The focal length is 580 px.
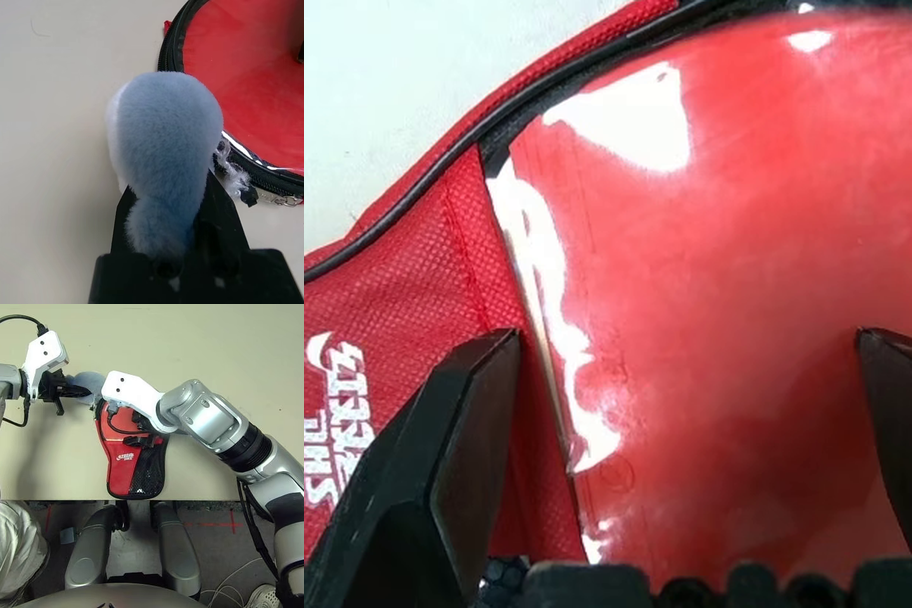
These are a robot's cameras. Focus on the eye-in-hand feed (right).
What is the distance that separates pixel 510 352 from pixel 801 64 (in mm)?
88

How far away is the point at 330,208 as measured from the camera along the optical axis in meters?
0.140

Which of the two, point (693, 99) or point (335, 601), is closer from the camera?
point (335, 601)

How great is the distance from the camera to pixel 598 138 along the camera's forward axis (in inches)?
4.99

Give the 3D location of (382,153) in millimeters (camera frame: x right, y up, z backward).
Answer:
(-53, 35, -140)

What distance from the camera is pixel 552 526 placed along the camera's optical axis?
0.116m

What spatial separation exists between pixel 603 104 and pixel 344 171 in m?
0.064

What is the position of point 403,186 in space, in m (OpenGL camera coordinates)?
(-0.043, 0.025, -0.125)

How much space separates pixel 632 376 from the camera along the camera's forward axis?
0.396ft

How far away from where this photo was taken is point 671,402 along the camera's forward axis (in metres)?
0.120

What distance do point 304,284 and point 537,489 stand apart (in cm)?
6.3

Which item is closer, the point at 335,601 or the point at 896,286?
the point at 335,601

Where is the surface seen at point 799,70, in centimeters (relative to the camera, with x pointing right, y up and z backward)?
(4.2, 5.1, -12.5)

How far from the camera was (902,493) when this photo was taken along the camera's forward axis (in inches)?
3.79

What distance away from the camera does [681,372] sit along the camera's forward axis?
0.396ft

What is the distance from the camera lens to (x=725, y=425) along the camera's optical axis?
0.119m

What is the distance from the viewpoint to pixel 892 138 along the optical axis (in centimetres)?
12.2

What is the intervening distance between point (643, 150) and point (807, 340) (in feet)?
0.176

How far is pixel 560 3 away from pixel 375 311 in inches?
3.31
